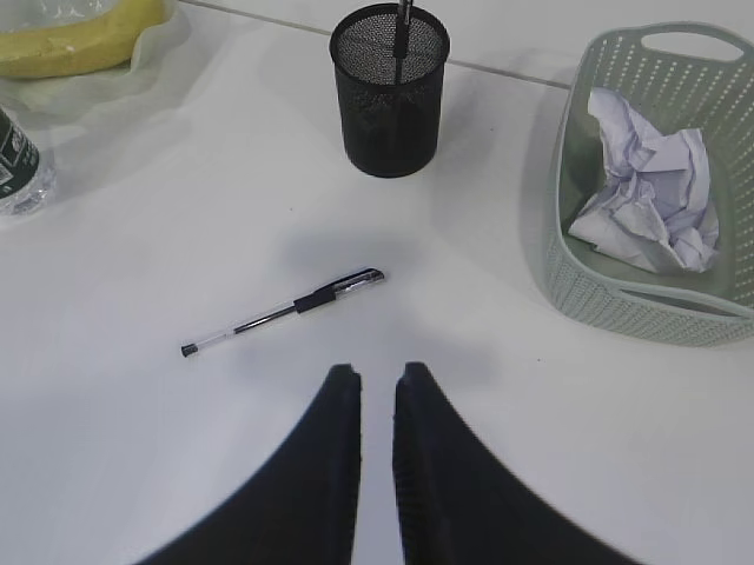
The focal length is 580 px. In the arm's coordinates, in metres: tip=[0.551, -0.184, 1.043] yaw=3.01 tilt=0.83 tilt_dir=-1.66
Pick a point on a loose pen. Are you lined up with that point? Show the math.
Loose pen: at (284, 310)
Going straight down, the gripper lands at: (388, 463)
Gap right in the image: about -0.073 m
Gap up in the image: about 0.106 m
Image right, in the arm's axes = (cos(yaw), sin(yaw)) = (cos(3.01), sin(3.01)) = (-0.991, 0.131)
Image up, in the arm's axes = (-sin(yaw), cos(yaw)) = (-0.131, -0.991)
Move = gap right * image right + gap up * image up = -0.073 * (-0.991, 0.131) + 0.106 * (-0.131, -0.991) = (0.058, -0.115) m
Target = tip + move = (0.551, -0.184) + (0.058, -0.115) = (0.609, -0.299) m
Length of the move = sqrt(0.058^2 + (-0.115)^2) = 0.129 m
Lined up (within 0.02 m)? 0.129 >= 0.02, so no
